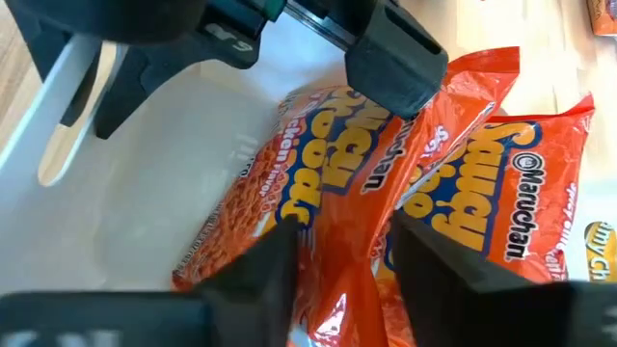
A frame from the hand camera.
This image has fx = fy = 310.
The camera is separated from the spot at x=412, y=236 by 82 millimeters.
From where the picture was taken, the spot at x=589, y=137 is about 343 millimeters away.
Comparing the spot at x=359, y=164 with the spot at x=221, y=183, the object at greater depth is the spot at x=221, y=183.
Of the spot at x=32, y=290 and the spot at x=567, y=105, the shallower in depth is the spot at x=32, y=290.
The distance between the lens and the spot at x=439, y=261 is 68 millimeters.
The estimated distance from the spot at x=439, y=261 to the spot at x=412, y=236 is 14 millimeters.
